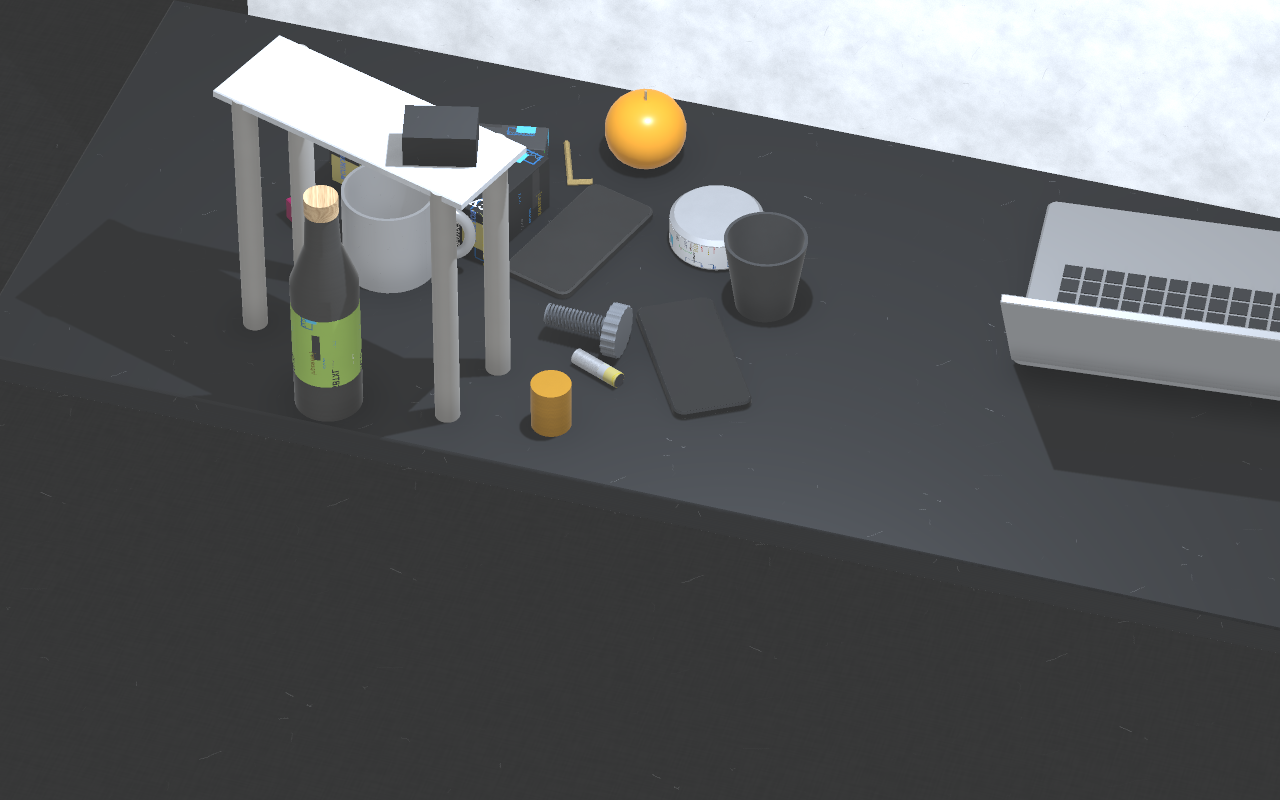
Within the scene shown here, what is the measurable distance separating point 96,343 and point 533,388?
40.5 cm

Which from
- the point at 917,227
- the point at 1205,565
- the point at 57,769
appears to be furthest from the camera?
the point at 57,769

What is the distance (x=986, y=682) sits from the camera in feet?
18.701

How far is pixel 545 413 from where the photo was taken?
503.5 centimetres

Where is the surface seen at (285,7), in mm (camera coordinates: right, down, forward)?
(-351, -389, 5762)

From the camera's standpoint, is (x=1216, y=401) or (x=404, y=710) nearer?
(x=1216, y=401)

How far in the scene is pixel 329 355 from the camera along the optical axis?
501.4 cm

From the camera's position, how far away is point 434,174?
4912 mm

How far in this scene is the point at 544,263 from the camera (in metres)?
5.211

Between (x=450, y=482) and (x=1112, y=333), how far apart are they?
1123 millimetres

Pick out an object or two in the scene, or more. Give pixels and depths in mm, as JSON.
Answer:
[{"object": "bolt", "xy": [596, 325], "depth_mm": 5117}, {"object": "hex key", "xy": [569, 169], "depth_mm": 5314}]

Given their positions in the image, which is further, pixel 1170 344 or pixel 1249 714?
pixel 1249 714

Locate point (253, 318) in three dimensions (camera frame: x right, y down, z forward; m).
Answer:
(-0.342, -0.072, 5.145)

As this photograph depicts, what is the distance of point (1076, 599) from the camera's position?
4.927 metres

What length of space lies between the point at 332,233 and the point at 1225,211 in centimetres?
86.2

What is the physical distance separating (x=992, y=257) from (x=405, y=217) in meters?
0.534

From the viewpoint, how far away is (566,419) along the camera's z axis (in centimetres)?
504.7

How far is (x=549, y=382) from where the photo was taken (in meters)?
5.036
